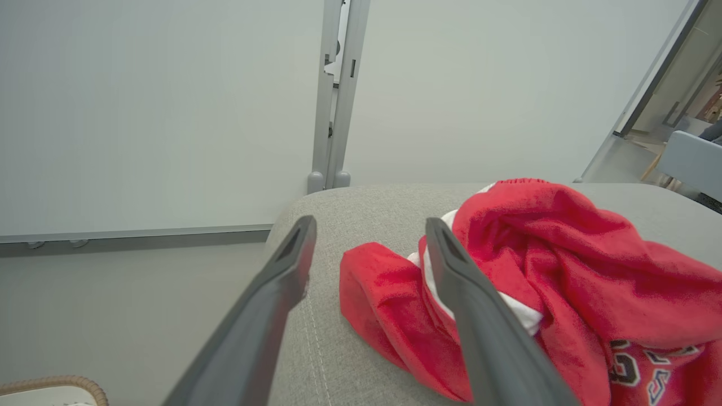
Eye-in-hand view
Please tell me the depth of point (259, 343) as seen from the camera. [centimetres] Tell me briefly.
Answer: Its depth is about 6.3 cm.
How far is point (527, 146) from where the picture was taken (centimetres)? Tell me briefly.
Answer: Maybe 85.9 cm.
Along the viewing direction, how far away is point (559, 260) (centimetres)? Tell me briefly.
Answer: Close to 14.5 cm.
